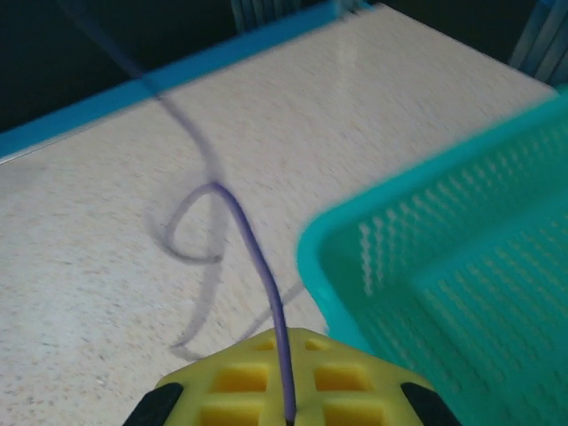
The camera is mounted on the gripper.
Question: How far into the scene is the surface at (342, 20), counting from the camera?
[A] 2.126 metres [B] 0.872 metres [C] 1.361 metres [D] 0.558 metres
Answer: [D]

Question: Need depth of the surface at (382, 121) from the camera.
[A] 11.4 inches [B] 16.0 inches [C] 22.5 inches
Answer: [B]

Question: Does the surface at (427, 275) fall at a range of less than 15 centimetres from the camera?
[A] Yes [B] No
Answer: [B]

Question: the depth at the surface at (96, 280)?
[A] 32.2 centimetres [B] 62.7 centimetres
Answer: [A]

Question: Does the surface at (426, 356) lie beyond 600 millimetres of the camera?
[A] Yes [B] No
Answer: [B]

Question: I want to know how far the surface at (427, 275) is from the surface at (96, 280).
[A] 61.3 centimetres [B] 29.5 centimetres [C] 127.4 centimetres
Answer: [B]

